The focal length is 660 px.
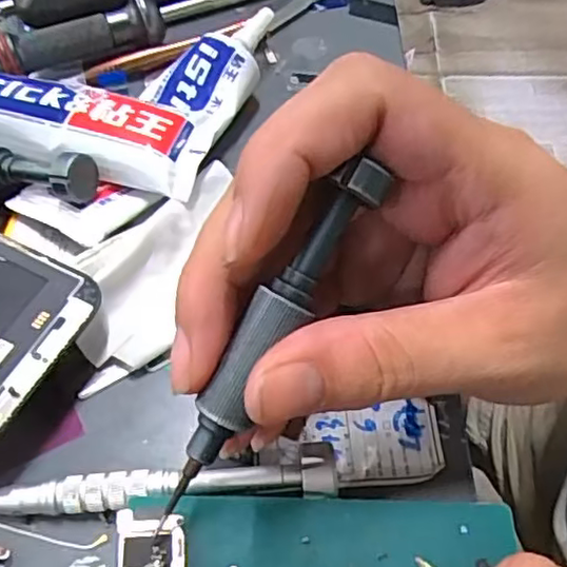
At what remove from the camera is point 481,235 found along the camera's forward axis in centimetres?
16.6

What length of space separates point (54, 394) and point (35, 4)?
0.19m

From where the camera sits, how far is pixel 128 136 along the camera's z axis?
25.1 centimetres

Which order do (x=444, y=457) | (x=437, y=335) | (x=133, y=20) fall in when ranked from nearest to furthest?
(x=437, y=335) < (x=444, y=457) < (x=133, y=20)

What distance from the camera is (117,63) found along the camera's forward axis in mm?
307

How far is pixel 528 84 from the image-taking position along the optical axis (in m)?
1.44

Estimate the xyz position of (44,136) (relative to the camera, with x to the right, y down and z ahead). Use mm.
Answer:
(-90, -55, 255)

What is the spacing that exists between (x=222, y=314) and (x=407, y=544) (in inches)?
3.22

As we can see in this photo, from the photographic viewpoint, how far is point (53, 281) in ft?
0.71

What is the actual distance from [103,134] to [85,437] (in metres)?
0.11

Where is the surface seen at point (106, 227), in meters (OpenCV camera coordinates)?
(-0.064, -0.020, 0.244)

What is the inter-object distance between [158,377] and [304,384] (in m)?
0.09

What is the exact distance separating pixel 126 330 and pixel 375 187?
0.352 feet

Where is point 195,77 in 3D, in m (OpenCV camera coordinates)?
(-0.037, -0.087, 0.285)

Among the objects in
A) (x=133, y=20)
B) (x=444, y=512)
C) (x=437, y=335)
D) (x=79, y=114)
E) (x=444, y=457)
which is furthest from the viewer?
(x=133, y=20)

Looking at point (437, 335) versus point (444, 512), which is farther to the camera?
point (444, 512)

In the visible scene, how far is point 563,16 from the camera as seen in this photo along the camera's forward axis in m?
1.59

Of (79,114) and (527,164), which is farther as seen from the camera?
(79,114)

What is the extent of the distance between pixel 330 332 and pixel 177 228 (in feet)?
0.33

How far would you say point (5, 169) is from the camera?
0.25 metres

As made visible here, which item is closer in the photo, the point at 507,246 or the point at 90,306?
the point at 507,246

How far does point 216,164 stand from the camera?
0.27 meters

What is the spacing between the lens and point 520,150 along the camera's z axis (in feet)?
0.54
